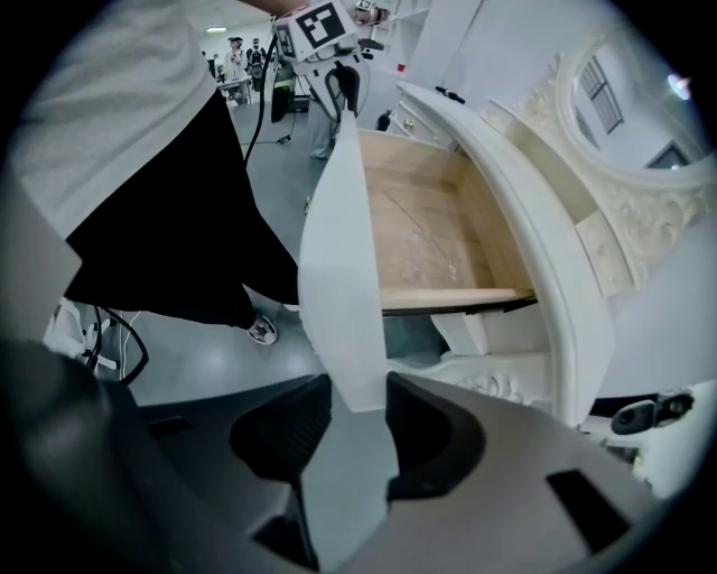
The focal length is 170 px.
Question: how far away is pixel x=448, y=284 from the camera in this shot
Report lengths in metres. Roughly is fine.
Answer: ~0.25 m

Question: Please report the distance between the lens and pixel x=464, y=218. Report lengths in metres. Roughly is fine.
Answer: ~0.31 m

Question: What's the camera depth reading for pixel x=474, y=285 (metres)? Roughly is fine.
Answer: ~0.25 m

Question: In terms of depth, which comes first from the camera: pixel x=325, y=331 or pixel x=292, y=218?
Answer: pixel x=325, y=331

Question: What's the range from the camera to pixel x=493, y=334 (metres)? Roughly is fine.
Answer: ~0.24 m

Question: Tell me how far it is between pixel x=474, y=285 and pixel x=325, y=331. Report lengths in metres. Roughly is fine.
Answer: ~0.27 m

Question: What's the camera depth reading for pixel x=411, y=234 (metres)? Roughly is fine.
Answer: ~0.27 m

